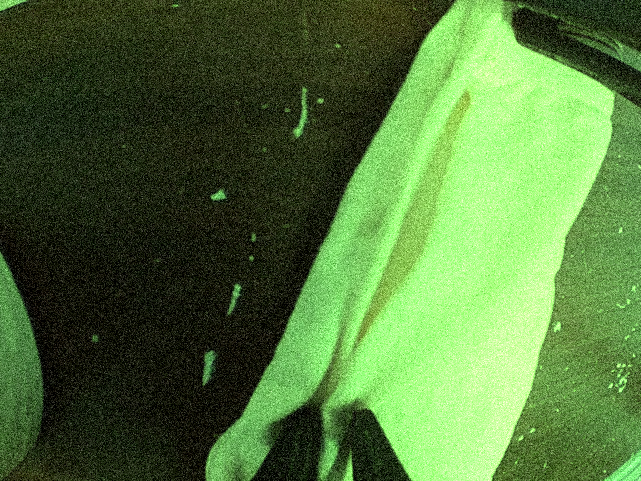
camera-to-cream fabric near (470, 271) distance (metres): 0.098
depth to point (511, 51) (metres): 0.097
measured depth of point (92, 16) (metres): 0.073
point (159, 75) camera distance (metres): 0.082
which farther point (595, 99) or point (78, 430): point (595, 99)
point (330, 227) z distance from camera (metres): 0.097
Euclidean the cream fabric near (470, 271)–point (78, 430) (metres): 0.141
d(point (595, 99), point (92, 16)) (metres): 0.199
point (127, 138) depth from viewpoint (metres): 0.081
